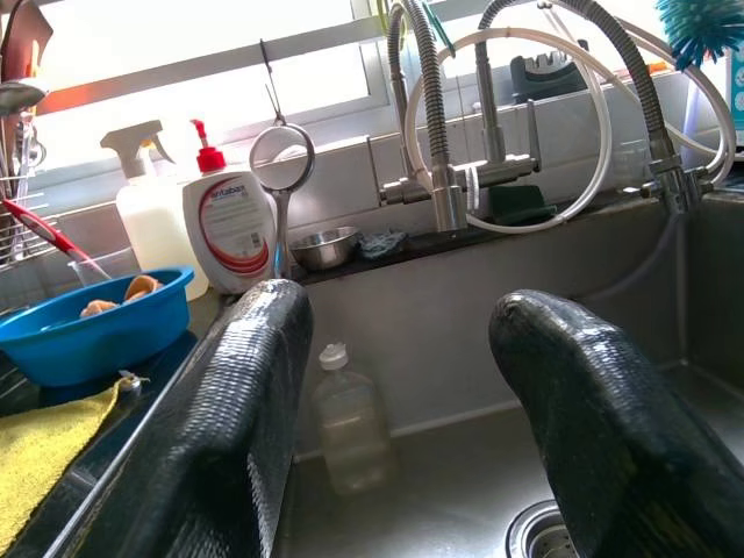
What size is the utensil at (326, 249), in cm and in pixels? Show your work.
True span: about 7.6 cm
Edges: (295, 258), (359, 241)
Span in pixels = sqrt((359 - 295)^2 + (258 - 241)^2) = 66 px
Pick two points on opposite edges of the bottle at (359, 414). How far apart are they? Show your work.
True span: about 7.5 cm
Edges: (317, 424), (383, 409)
Span in pixels = sqrt((383 - 317)^2 + (424 - 409)^2) = 68 px
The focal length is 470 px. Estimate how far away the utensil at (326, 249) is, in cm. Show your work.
Depth = focal length * true span / span in pixels = 470 * 7.6 / 66 = 54.1 cm
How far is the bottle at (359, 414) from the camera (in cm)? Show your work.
Depth = focal length * true span / span in pixels = 470 * 7.5 / 68 = 51.8 cm
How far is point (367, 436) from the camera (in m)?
0.509
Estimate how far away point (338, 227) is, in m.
0.562
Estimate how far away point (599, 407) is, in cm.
6.2
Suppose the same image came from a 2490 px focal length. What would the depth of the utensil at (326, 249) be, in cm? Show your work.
Depth = focal length * true span / span in pixels = 2490 * 7.6 / 66 = 286.7 cm
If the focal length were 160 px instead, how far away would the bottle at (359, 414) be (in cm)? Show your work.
Depth = focal length * true span / span in pixels = 160 * 7.5 / 68 = 17.6 cm
